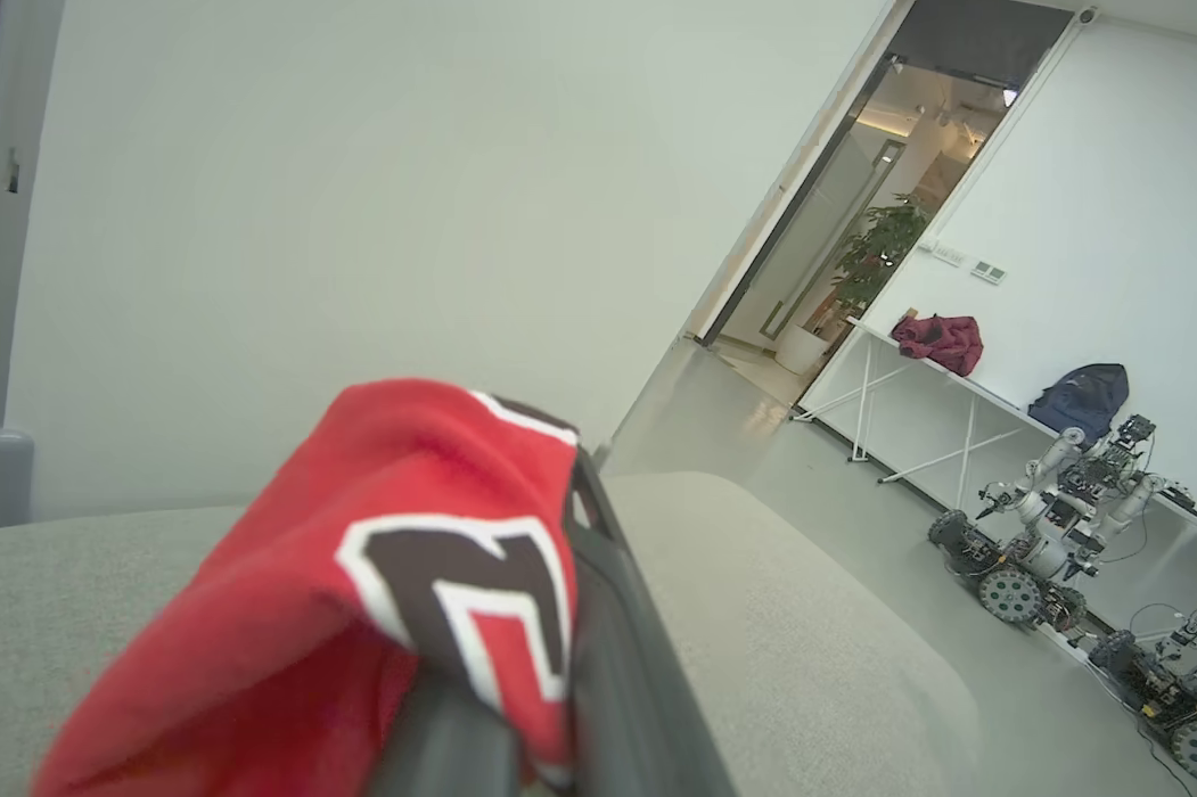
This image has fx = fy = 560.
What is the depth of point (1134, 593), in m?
2.40
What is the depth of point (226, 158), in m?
0.49
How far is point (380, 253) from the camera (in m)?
0.64
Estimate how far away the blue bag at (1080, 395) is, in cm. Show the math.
Real size ≈ 35.2 cm
Edges: (1061, 432), (1098, 363)
Size in the image = √((1098 - 1061)² + (432 - 363)²) = 78 px
Distance = focal length × real size / size in the image = 560 × 35.2 / 78 = 252.7 cm
